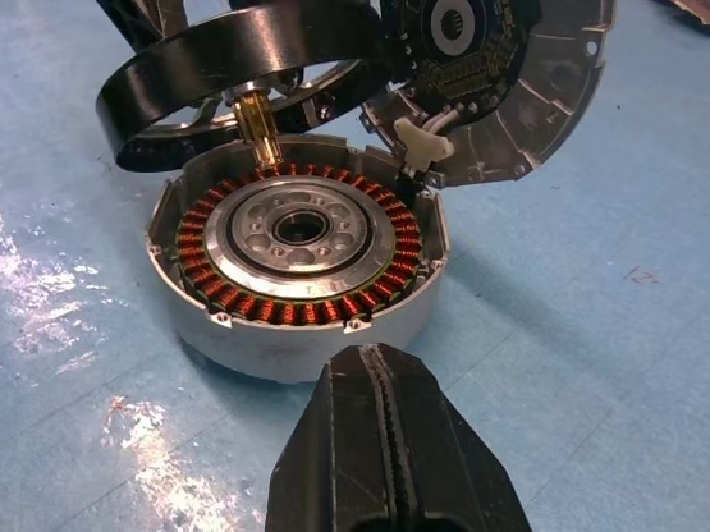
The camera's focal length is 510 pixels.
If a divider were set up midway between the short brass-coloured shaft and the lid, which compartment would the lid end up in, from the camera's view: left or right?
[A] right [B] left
A

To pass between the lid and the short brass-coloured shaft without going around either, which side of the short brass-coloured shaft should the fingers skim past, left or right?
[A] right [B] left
A

